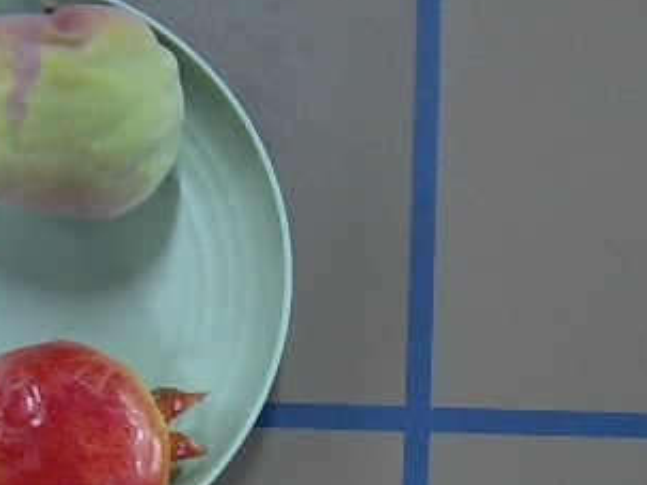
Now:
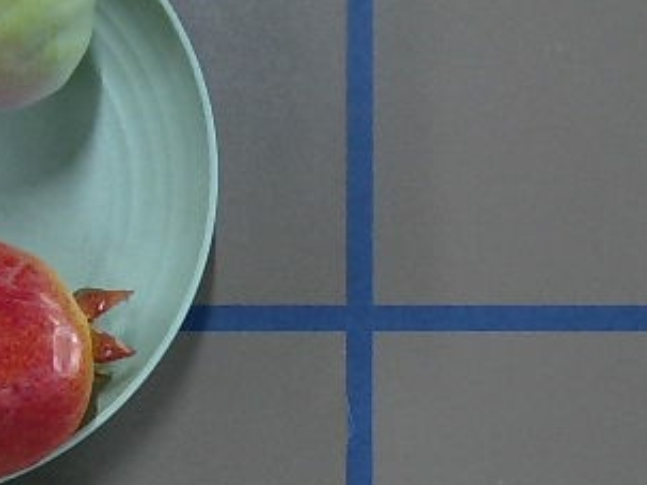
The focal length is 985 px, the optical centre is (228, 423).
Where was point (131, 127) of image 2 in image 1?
[206, 233]
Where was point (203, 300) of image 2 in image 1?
[269, 399]
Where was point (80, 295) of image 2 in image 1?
[157, 396]
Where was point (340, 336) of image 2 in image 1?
[399, 436]
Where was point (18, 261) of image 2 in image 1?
[106, 369]
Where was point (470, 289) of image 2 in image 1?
[524, 395]
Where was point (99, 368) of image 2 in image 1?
[171, 466]
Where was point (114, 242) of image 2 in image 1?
[186, 342]
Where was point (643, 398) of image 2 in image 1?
out of view
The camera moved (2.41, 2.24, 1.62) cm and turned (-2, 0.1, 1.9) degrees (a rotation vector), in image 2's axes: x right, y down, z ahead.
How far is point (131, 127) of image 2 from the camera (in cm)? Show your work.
Match in image 1: (206, 233)
Lens distortion: small
Without the rotation = (206, 233) rotated by (2, -0.1, -1.9) degrees = (197, 198)
Parallax in y = 198 - 127 = 71 px
Pixels from centre = 198 - 423 = -225 px
Depth = (focal length * move down - pixels from centre * move ahead) / parallax = (985 * 2.24 - (-225) * 1.62) / 71 = (2206.4 - (-364.5)) / 71 = 2570.9 / 71 = 36.2 cm
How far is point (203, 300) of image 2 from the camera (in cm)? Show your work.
Match in image 1: (269, 399)
Lens distortion: small
Without the rotation = (269, 399) rotated by (2, -0.1, -1.9) degrees = (266, 363)
Parallax in x = 266 - 203 = 63 px
Pixels from centre = 266 - 228 = 38 px
Depth = (focal length * move right - pixels from centre * move ahead) / parallax = (985 * 2.41 - 38 * 1.62) / 63 = (2373.85 - 61.56) / 63 = 2312.29 / 63 = 36.7 cm
